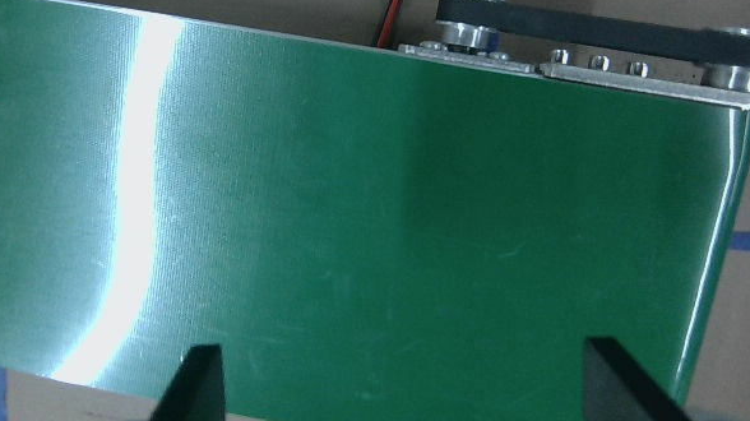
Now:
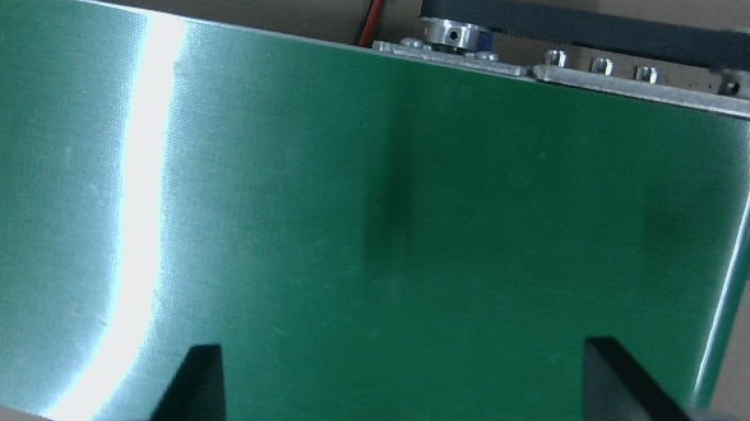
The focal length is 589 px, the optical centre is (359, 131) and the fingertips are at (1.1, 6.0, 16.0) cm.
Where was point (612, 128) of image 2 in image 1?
[610, 117]
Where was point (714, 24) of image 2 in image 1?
[696, 23]
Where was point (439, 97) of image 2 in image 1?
[454, 94]
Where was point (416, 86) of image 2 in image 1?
[433, 83]
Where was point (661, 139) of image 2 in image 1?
[652, 126]
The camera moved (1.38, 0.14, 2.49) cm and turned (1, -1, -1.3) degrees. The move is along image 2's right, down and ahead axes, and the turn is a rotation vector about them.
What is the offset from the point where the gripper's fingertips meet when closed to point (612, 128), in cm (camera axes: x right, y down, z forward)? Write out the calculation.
Same point in image 1: (610, 117)
Lens distortion: small, but the point shifts too little to triangulate reliably
Depth ≈ 18.2 cm
Right of the camera = (x − centre x) × depth ÷ focal length = (612 − 359) × 18.2 ÷ 589 = 7.8 cm
Down from the camera = (y − centre y) × depth ÷ focal length = (128 − 131) × 18.2 ÷ 589 = -0.1 cm
Offset = (right, down, depth) − fingertips = (7.8, -0.1, 18.2) − (1.1, 6.0, 16.0) = (6.7, -6.1, 2.2) cm
Between the fingers? no
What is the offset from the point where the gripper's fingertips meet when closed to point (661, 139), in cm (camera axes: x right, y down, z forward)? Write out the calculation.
Same point in image 1: (652, 126)
Lens distortion: small
Without the rotation = (652, 126) rotated by (-1, 1, 1.3) degrees = (665, 143)
Parallax in x = 665 − 661 = 4 px, too small to triangulate
Depth ≈ 18.1 cm
Right of the camera = (x − centre x) × depth ÷ focal length = (661 − 359) × 18.1 ÷ 589 = 9.3 cm
Down from the camera = (y − centre y) × depth ÷ focal length = (139 − 131) × 18.1 ÷ 589 = 0.2 cm
Offset = (right, down, depth) − fingertips = (9.3, 0.2, 18.1) − (1.1, 6.0, 16.0) = (8.2, -5.8, 2.1) cm
Between the fingers? no
